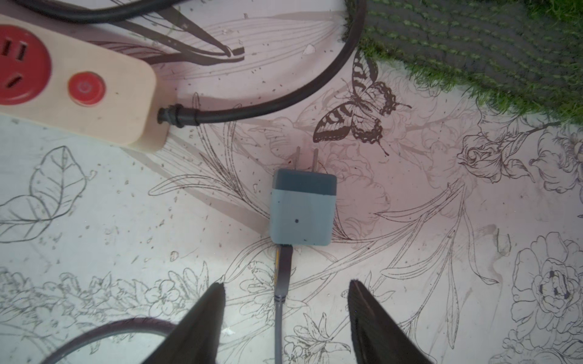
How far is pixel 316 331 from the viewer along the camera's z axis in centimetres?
15.7

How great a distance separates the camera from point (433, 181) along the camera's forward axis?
0.182 m

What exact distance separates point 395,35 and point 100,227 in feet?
0.817

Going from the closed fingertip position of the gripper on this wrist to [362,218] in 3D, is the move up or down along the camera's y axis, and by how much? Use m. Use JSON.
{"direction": "up", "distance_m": 0.020}

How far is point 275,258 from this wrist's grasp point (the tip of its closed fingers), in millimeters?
58

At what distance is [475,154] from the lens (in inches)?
7.54

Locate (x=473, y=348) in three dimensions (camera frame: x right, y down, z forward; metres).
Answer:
(0.169, 0.143, 0.185)

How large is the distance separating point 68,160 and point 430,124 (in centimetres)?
27.4

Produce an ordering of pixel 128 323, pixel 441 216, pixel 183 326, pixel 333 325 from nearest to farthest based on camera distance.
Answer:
pixel 183 326 < pixel 128 323 < pixel 333 325 < pixel 441 216

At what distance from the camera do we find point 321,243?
134 millimetres

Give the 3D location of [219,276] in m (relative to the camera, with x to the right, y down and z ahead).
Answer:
(-0.047, 0.065, 0.145)

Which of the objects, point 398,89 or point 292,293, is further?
point 398,89

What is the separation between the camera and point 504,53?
181 mm

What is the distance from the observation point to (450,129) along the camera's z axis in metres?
0.187

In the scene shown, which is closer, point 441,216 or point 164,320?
point 164,320

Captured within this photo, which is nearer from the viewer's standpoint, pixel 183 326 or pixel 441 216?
pixel 183 326

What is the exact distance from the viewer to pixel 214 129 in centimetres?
14.7

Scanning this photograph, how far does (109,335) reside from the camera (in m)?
0.131

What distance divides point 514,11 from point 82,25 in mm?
343

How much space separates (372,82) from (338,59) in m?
0.055

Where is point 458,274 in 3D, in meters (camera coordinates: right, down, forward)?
(0.155, 0.081, 0.184)

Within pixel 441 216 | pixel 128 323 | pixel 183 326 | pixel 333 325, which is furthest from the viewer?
pixel 441 216

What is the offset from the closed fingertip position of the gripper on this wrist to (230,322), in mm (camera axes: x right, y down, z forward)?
(-41, 45, 50)

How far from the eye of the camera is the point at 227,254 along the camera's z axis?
0.146m

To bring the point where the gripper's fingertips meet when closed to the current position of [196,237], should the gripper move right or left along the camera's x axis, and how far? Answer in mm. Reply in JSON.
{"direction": "left", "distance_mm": 64}

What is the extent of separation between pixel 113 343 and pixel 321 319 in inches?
5.54

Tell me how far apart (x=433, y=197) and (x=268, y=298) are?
0.162 metres
